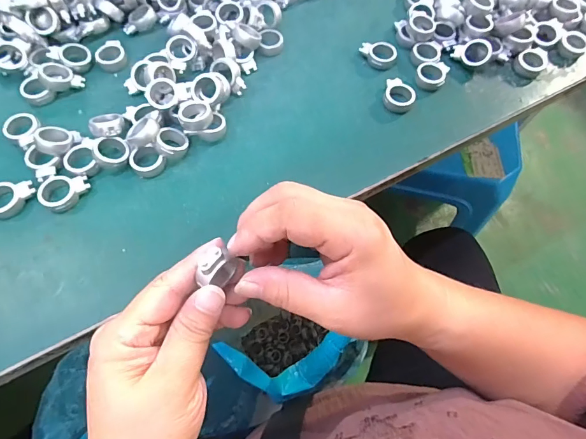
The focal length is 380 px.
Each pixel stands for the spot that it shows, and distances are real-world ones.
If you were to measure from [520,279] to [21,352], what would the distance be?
1132mm

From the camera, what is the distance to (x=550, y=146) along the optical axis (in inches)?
45.01

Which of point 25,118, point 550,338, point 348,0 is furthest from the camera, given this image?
point 348,0

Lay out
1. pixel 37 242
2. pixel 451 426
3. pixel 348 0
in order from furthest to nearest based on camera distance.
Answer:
pixel 348 0
pixel 37 242
pixel 451 426

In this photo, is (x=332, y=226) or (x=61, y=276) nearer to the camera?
(x=332, y=226)

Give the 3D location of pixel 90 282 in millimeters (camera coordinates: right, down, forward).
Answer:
(-137, 42, 256)

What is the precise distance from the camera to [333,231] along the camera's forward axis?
186 millimetres

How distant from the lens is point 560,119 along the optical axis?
123.2 cm

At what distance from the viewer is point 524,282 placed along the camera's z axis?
1.042 metres

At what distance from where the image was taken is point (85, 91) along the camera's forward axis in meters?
0.324

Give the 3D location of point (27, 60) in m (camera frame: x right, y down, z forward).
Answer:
(-0.233, -0.140, 0.320)

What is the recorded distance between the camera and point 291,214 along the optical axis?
0.185 m

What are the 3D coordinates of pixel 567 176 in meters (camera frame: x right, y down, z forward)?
(0.817, -0.131, 1.130)

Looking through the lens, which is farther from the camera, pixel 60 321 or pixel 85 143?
pixel 85 143

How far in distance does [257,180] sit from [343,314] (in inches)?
5.32

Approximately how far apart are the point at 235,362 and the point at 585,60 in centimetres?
43.8

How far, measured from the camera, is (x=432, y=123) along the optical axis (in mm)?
324

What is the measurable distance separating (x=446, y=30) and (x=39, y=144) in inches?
14.48

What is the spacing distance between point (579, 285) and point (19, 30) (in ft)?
4.204

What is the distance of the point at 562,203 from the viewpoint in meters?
1.115

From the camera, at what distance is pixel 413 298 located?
0.200 meters

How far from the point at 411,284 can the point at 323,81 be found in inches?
8.41

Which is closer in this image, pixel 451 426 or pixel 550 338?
pixel 451 426
